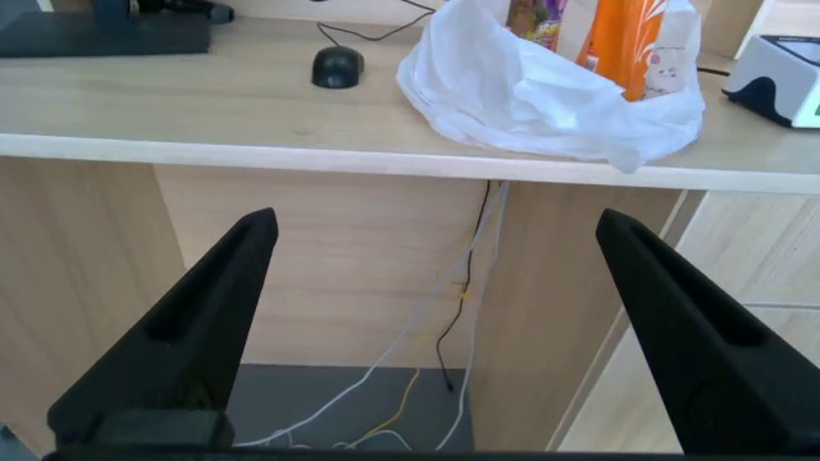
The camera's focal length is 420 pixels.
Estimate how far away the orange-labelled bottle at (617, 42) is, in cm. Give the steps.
Real size: about 5.7 cm
Edges: (588, 35), (650, 51)
Apparent size = sqrt((650 - 588)^2 + (51 - 35)^2) = 64 px
Depth = focal length * real size / apparent size = 420 * 5.7 / 64 = 37.4 cm
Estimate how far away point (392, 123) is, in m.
0.382
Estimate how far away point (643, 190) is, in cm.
43.1
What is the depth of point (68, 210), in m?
0.661
